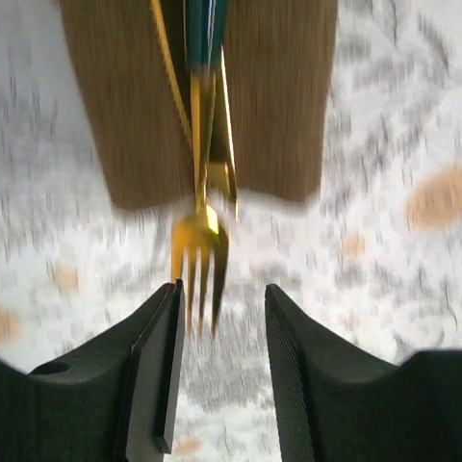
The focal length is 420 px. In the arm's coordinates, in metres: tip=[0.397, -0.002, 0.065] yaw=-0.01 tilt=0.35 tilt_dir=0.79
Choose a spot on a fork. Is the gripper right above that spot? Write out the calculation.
Fork: pixel (200, 250)
Going straight down, the gripper lands at: (206, 243)
Error right in the picture ≈ -0.002 m
Error up in the picture ≈ -0.003 m
Picture right, in the arm's axes = (cos(yaw), sin(yaw)) = (cos(-0.01), sin(-0.01)) = (1.000, -0.010)
Picture up, in the arm's axes = (-sin(yaw), cos(yaw)) = (0.010, 1.000)
Move = error right × picture right + error up × picture up = -0.002 × (1.000, -0.010) + (-0.003) × (0.010, 1.000) = (-0.002, -0.003) m
New position = tip + move = (0.397, -0.002) + (-0.002, -0.003) = (0.395, -0.005) m
Distance to move = √((-0.002)² + (-0.003)²) = 0.004 m
Lined up (within 0.02 m)? 0.004 < 0.02, so yes
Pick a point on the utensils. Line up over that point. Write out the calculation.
Utensils: pixel (203, 126)
Going straight down, the gripper lands at: (206, 243)
Error right in the picture ≈ -0.001 m
Error up in the picture ≈ 0.052 m
Picture right, in the arm's axes = (cos(yaw), sin(yaw)) = (cos(-0.01), sin(-0.01)) = (1.000, -0.010)
Picture up, in the arm's axes = (-sin(yaw), cos(yaw)) = (0.010, 1.000)
Move = error right × picture right + error up × picture up = -0.001 × (1.000, -0.010) + 0.052 × (0.010, 1.000) = (0.000, 0.052) m
New position = tip + move = (0.397, -0.002) + (0.000, 0.052) = (0.397, 0.050) m
Distance to move = √(0.000² + 0.052²) = 0.052 m
Lined up before moving (within 0.02 m)? 0.052 ≥ 0.02, so no
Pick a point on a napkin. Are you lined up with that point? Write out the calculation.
Napkin: pixel (116, 106)
Going straight down, the gripper lands at: (206, 243)
Error right in the picture ≈ -0.027 m
Error up in the picture ≈ 0.060 m
Picture right, in the arm's axes = (cos(yaw), sin(yaw)) = (cos(-0.01), sin(-0.01)) = (1.000, -0.010)
Picture up, in the arm's axes = (-sin(yaw), cos(yaw)) = (0.010, 1.000)
Move = error right × picture right + error up × picture up = -0.027 × (1.000, -0.010) + 0.060 × (0.010, 1.000) = (-0.026, 0.060) m
New position = tip + move = (0.397, -0.002) + (-0.026, 0.060) = (0.371, 0.058) m
Distance to move = √((-0.026)² + 0.060²) = 0.065 m
Lined up (within 0.02 m)? 0.065 ≥ 0.02, so no
